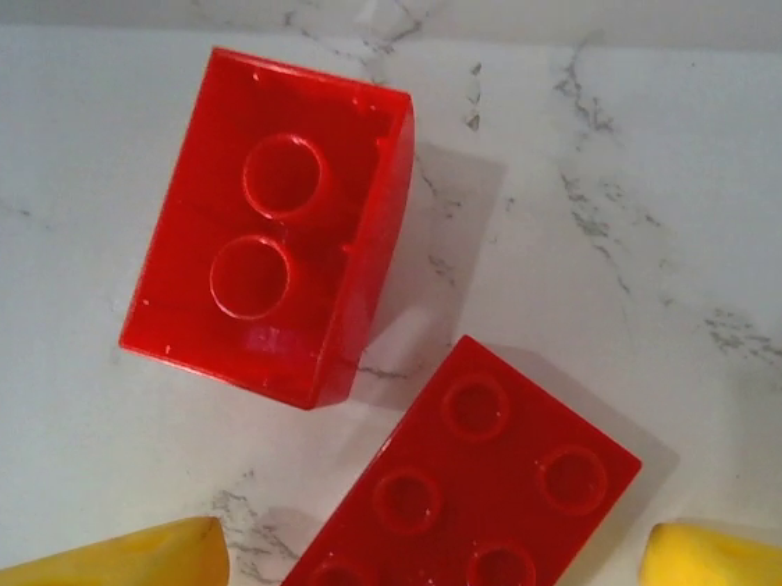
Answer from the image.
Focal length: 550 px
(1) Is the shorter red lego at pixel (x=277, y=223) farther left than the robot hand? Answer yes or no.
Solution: Yes
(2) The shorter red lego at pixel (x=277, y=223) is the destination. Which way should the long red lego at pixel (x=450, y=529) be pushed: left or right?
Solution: Left
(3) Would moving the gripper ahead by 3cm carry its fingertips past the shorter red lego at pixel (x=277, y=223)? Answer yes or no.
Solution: Yes
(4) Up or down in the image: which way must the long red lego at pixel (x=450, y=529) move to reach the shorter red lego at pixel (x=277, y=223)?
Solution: Up
